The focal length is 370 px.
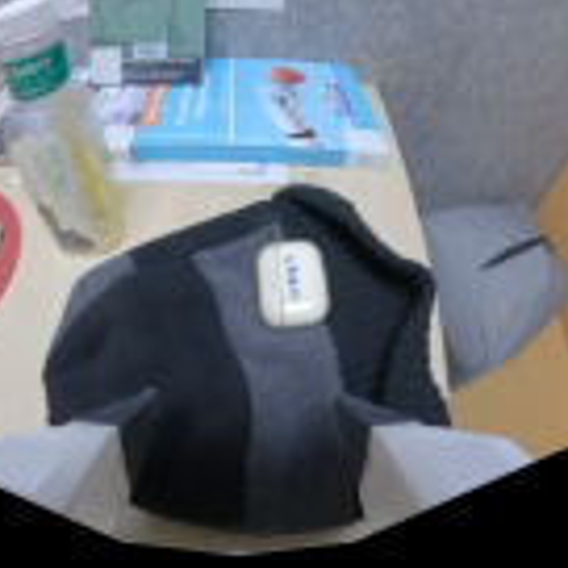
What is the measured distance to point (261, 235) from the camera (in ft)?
0.86

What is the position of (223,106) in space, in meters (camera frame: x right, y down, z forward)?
(-0.061, -0.185, 0.347)

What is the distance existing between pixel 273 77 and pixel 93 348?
36.2 centimetres

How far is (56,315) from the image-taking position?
0.775 feet

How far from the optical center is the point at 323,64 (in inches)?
16.48

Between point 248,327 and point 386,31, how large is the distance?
0.41 m

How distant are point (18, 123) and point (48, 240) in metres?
0.14

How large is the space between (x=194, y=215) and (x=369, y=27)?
336 mm

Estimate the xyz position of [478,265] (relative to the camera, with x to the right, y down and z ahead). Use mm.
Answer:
(282, -17, 475)

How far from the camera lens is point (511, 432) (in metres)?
0.56

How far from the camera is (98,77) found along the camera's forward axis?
33.5 centimetres

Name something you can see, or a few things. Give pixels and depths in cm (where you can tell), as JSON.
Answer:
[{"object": "green-and-white tub", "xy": [31, 52], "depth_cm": 12.6}, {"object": "blue book", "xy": [261, 110], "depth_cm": 35.1}, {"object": "clear bottle", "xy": [64, 164]}, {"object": "dark crumpled garment", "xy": [210, 386], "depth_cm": 20.4}]

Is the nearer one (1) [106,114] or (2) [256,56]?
(1) [106,114]

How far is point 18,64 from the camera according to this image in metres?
0.13

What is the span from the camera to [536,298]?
18.55 inches

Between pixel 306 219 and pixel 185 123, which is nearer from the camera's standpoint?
pixel 306 219

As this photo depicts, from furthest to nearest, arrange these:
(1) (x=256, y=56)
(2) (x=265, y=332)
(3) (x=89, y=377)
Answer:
(1) (x=256, y=56), (2) (x=265, y=332), (3) (x=89, y=377)

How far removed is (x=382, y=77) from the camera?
44.4 centimetres
